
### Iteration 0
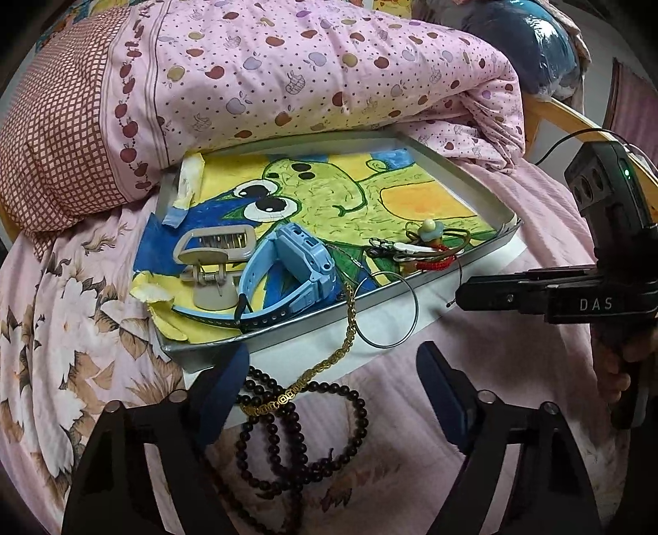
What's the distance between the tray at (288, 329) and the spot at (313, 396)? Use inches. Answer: ~1.6 inches

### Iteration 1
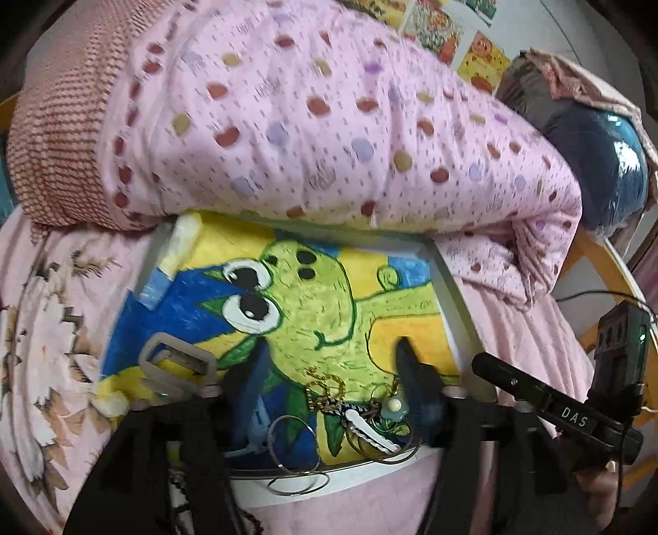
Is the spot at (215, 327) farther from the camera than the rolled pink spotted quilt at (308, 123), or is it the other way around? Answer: the spot at (215, 327)
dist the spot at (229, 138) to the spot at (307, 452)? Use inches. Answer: ~9.7 inches
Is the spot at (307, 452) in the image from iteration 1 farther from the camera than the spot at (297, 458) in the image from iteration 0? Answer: yes
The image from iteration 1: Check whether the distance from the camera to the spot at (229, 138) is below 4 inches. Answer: no
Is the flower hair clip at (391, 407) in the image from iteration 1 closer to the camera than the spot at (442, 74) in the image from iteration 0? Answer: yes
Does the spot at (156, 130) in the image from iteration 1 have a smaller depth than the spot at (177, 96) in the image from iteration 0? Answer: yes
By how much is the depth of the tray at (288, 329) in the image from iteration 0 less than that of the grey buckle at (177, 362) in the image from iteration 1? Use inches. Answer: 1.4 inches
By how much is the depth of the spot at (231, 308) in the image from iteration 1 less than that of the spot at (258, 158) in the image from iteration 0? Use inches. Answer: 2.5 inches
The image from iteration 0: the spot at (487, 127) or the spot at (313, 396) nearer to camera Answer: the spot at (313, 396)
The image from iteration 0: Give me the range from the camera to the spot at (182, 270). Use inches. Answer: ~6.8 inches
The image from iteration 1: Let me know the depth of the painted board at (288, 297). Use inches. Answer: ~9.9 inches
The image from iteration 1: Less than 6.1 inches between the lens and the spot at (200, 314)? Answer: no
